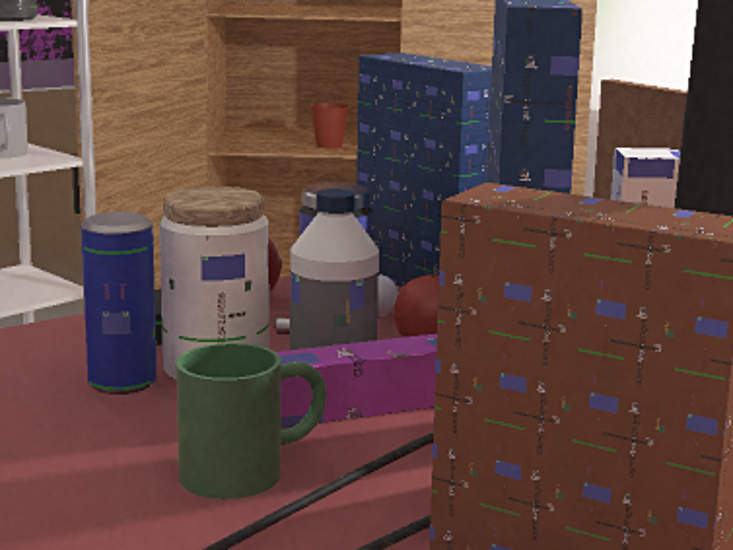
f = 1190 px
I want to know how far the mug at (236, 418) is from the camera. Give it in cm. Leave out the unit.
74.8
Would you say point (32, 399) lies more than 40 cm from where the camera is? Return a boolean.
True
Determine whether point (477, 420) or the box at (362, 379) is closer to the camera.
point (477, 420)
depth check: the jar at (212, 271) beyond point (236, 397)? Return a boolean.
True
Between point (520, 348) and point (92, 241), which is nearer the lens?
point (520, 348)
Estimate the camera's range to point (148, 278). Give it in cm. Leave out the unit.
90.9
